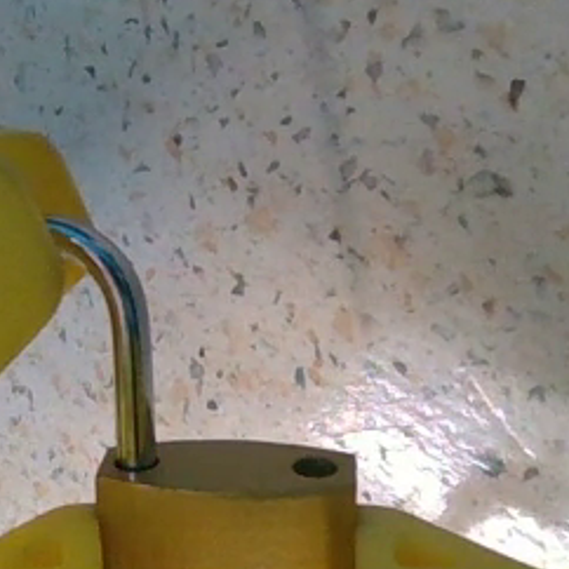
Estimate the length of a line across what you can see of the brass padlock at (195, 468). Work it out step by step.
Actual size: about 2.4 cm
Edge pixels: (98, 481), (339, 451)
Size in the image = sqrt((339 - 98)^2 + (481 - 451)^2) = 243 px
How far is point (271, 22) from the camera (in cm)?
13.6
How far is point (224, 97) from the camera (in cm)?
14.3
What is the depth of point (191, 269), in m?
0.151
